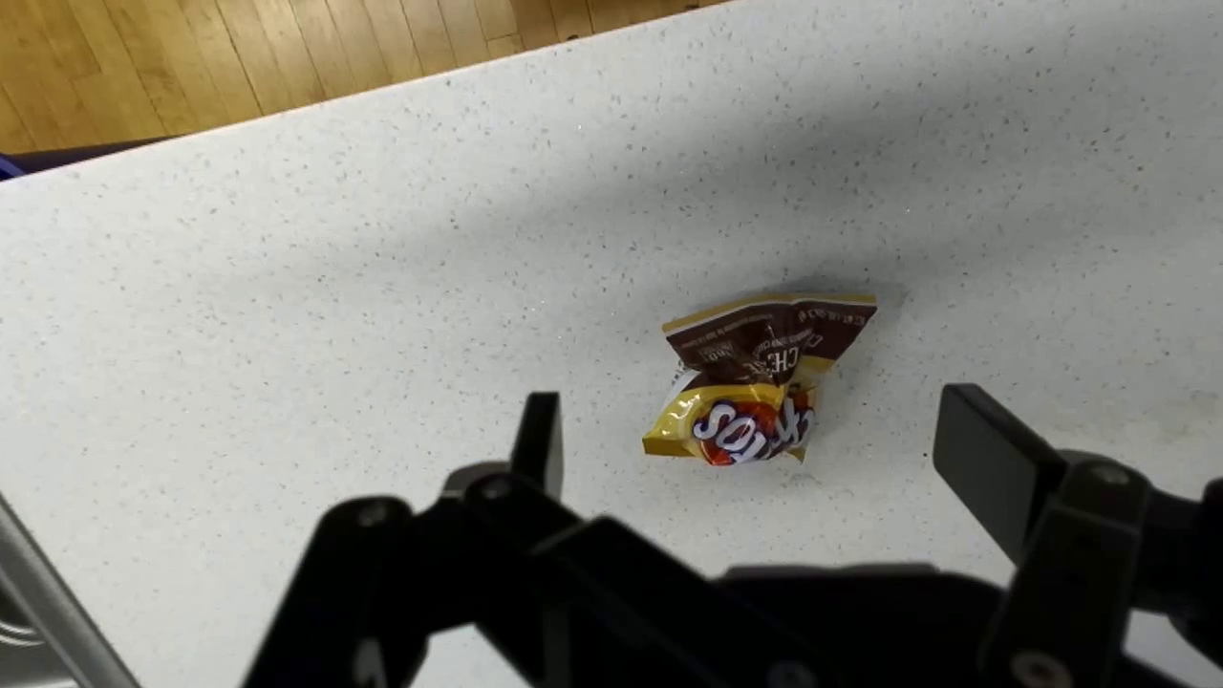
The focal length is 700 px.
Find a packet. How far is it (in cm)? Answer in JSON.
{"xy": [758, 347], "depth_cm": 35.9}
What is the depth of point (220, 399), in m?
0.436
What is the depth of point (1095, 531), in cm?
9.1
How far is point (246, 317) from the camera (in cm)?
41.3
